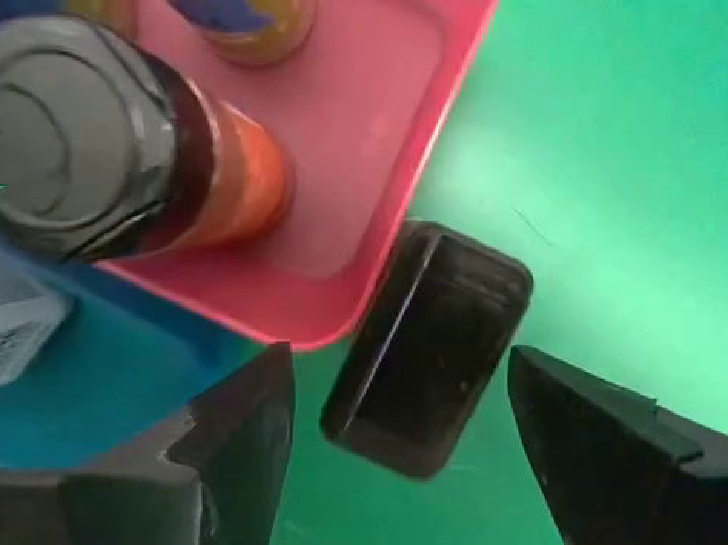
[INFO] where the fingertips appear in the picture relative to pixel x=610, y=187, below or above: below
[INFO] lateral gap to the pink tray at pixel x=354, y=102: 12 millimetres to the left
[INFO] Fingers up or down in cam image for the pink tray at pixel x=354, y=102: up
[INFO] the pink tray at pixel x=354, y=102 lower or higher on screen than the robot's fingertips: higher
